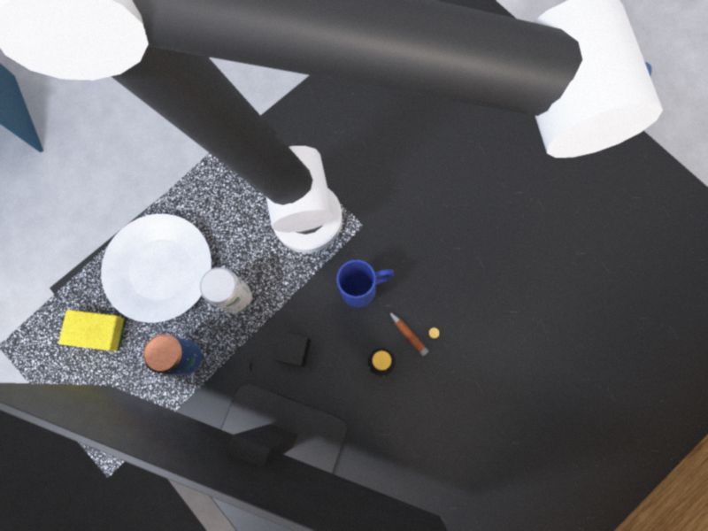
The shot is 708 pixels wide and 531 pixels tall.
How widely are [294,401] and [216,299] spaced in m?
0.24

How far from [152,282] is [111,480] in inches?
28.25

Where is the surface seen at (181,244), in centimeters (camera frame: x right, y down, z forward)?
(-34.1, -4.1, 110.7)

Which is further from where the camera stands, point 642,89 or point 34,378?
point 34,378

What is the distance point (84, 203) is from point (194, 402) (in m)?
1.27

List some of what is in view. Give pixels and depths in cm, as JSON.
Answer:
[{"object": "mug", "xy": [359, 282], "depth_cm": 107.8}, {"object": "bottle", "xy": [381, 362], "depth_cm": 90.3}, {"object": "monitor", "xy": [218, 468], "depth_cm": 65.5}, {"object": "can", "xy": [225, 290], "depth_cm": 96.3}]

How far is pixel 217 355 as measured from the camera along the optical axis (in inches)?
41.76

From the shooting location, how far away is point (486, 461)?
100.1cm

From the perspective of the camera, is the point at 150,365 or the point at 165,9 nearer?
the point at 165,9

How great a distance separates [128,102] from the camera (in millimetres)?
2097

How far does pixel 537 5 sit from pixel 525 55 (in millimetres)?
1896

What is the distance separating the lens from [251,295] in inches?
42.66

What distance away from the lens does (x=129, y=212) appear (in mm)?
1999

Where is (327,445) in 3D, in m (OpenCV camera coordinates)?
(-0.047, 0.325, 1.008)

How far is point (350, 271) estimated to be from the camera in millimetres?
1043

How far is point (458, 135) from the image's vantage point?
1142 mm

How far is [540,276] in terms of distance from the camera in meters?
1.07

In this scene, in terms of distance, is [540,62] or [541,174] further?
[541,174]
